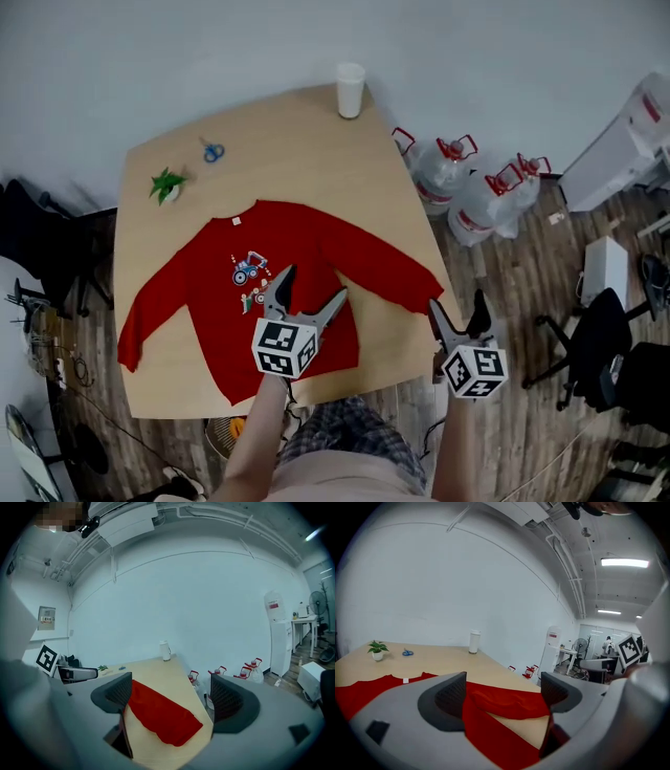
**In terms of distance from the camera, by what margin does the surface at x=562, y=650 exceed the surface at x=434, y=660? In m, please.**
1.857 m

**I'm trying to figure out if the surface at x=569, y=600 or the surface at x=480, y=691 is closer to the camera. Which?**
the surface at x=480, y=691

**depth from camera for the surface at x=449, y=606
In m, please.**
0.625 m

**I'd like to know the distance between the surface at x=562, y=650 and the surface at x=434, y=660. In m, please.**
2.972 m

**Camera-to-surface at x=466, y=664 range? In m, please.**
0.430 m

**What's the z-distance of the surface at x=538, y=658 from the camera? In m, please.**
1.620 m

